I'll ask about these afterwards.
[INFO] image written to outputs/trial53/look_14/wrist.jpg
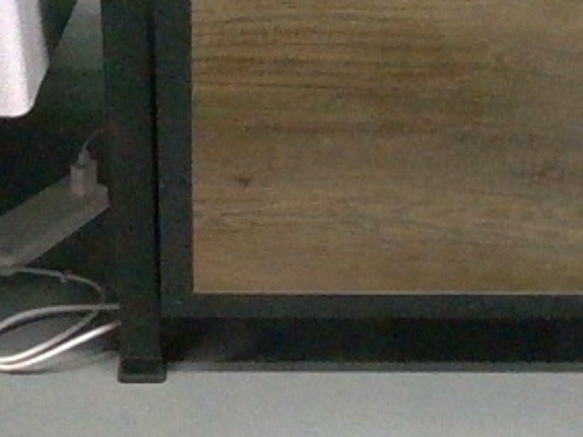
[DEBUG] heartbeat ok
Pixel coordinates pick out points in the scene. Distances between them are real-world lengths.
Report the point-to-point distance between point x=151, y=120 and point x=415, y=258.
Roughly 0.272 m
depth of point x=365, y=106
Roughly 0.695 m
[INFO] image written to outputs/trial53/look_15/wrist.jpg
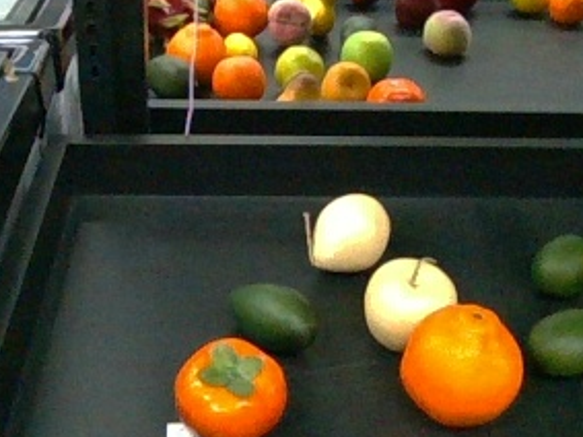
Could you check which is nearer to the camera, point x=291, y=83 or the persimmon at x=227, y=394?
The persimmon at x=227, y=394
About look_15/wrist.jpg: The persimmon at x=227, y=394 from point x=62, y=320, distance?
Roughly 0.235 m
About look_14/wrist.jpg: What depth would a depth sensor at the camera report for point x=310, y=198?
Roughly 0.740 m
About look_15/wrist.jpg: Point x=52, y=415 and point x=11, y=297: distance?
Roughly 0.111 m
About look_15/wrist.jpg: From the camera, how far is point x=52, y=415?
Roughly 0.676 m
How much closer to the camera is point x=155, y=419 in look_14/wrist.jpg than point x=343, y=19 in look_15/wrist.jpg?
0.855 m
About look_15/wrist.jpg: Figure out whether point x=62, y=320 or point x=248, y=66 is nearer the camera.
Point x=62, y=320
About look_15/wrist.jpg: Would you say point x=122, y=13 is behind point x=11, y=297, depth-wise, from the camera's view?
Yes
